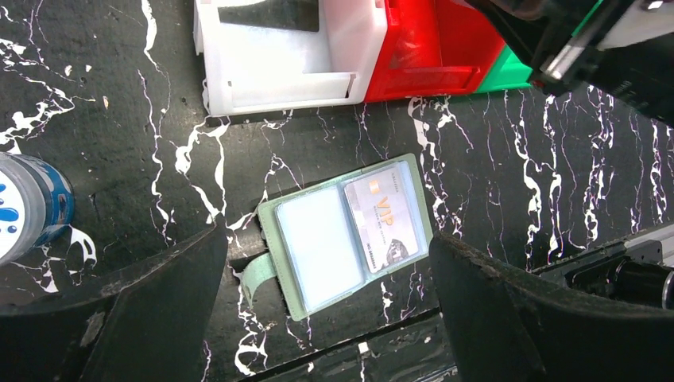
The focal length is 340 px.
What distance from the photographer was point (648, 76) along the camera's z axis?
152 mm

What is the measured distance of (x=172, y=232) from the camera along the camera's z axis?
0.26 meters

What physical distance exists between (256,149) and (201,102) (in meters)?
0.05

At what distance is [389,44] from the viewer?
0.24 metres

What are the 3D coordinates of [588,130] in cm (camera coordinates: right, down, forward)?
(33.3, -8.3, 43.8)

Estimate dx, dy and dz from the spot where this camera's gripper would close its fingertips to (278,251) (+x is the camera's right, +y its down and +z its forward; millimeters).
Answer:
(-40, 29, 128)

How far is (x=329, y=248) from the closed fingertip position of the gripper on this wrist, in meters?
0.15

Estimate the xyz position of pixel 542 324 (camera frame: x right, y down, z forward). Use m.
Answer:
(0.044, 0.027, 0.070)

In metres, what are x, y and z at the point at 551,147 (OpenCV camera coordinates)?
(0.267, -0.057, 0.413)

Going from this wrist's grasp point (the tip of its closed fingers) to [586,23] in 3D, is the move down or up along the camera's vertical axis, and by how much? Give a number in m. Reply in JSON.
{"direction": "up", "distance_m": 0.089}

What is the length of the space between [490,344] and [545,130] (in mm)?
399

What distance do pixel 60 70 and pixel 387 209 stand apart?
0.27m

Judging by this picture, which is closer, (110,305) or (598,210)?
(110,305)

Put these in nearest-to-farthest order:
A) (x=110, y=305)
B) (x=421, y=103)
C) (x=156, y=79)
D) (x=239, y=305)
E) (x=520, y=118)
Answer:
(x=110, y=305) → (x=156, y=79) → (x=239, y=305) → (x=421, y=103) → (x=520, y=118)

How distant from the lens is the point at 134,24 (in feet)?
0.80

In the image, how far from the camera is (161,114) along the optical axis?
9.94 inches

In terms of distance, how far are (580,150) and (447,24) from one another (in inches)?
10.08

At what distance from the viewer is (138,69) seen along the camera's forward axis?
246mm

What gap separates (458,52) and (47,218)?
0.34 meters

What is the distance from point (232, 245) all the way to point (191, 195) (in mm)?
51

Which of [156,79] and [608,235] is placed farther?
[608,235]

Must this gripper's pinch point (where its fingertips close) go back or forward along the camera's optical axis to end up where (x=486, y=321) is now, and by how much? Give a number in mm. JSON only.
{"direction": "back", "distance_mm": 55}

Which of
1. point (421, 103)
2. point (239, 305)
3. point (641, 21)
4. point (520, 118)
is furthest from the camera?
point (520, 118)

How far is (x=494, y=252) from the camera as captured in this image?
15.13 inches

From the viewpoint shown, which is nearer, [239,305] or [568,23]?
[568,23]

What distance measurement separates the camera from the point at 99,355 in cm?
6.9

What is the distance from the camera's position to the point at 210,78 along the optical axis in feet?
0.70
